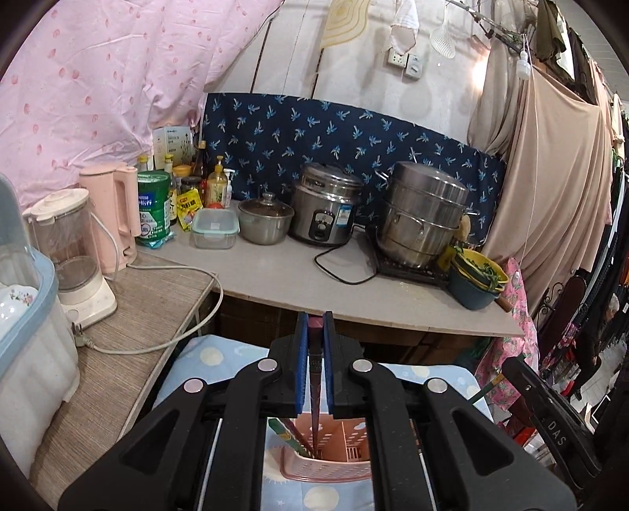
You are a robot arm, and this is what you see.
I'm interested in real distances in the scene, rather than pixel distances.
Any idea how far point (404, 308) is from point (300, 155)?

~28.7 inches

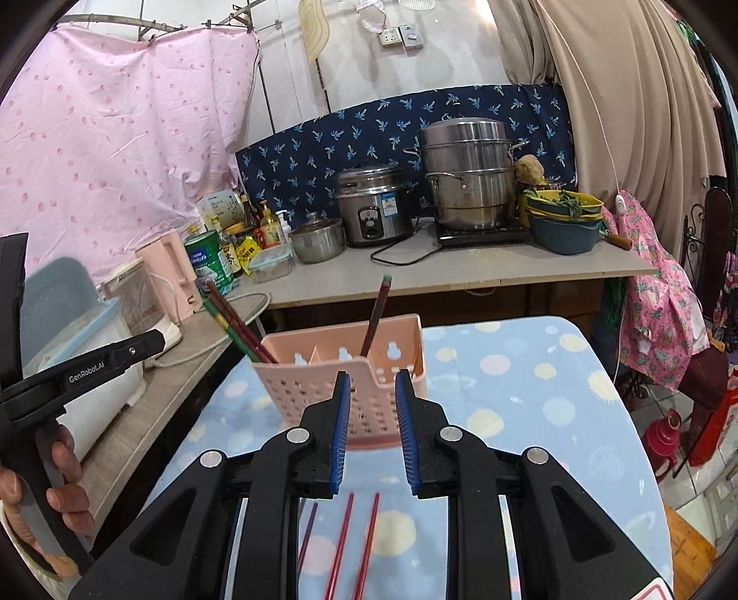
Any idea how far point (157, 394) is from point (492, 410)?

~21.7 inches

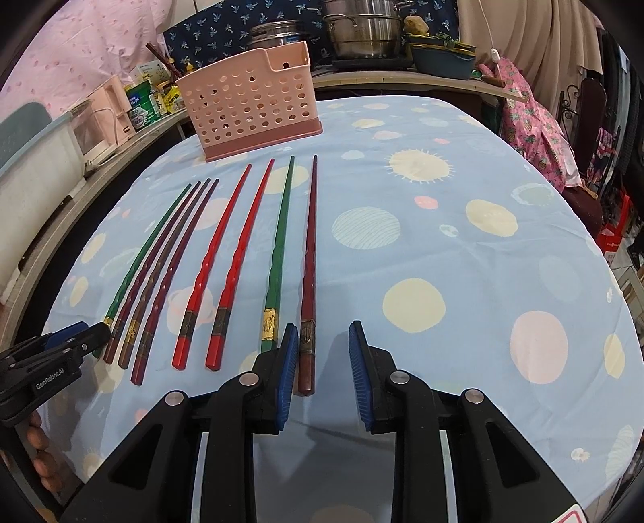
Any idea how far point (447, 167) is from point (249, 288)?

~8.5 inches

